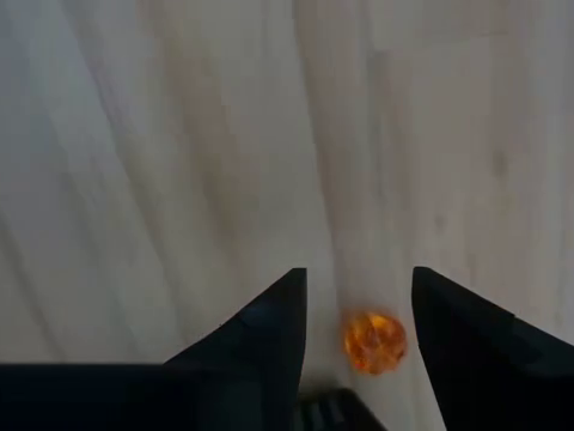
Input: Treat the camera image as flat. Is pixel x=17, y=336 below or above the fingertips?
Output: below
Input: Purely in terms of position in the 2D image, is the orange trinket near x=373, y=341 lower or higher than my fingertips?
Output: lower
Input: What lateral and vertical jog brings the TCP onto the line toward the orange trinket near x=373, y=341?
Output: right 10 mm, down 39 mm
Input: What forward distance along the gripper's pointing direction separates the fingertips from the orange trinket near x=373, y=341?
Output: 25 mm
